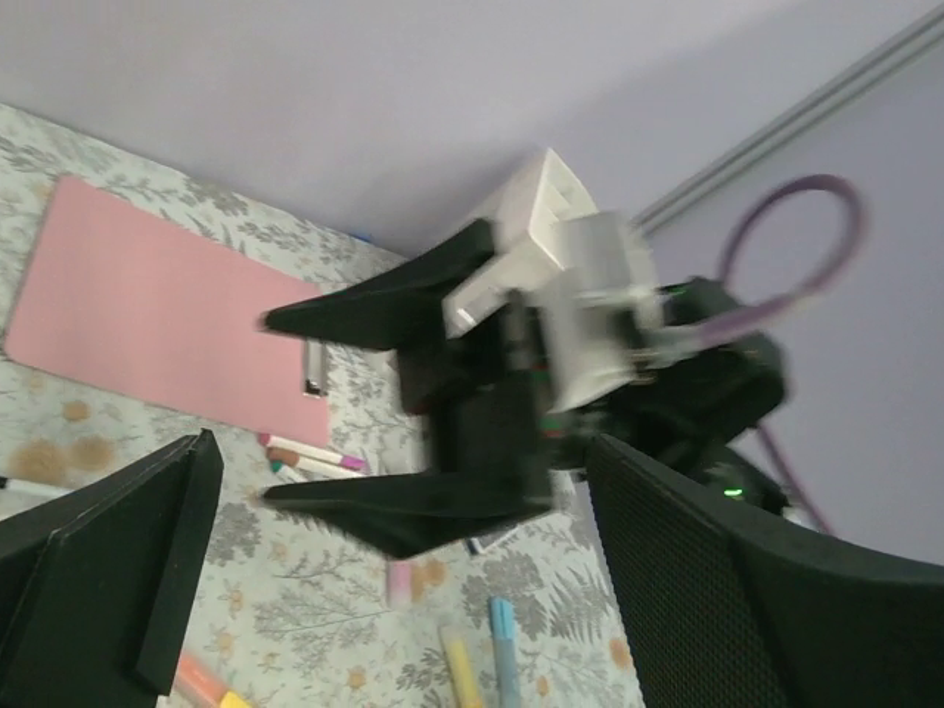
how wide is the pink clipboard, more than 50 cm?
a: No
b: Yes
a: No
